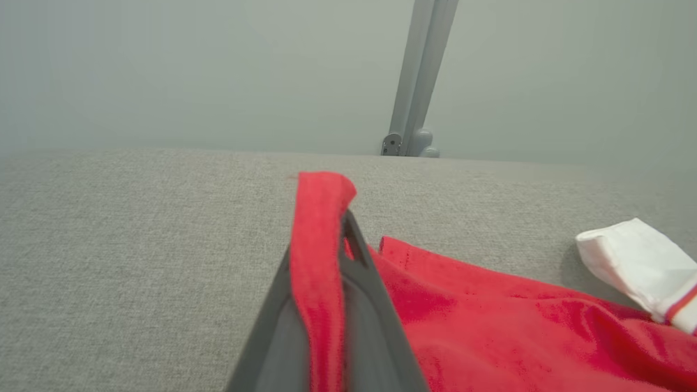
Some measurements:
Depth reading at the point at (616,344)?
About 17.1 centimeters.

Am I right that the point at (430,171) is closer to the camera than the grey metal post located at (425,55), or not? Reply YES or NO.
YES.

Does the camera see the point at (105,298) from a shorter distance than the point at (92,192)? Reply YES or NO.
YES.

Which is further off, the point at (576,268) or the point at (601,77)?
The more distant is the point at (601,77).

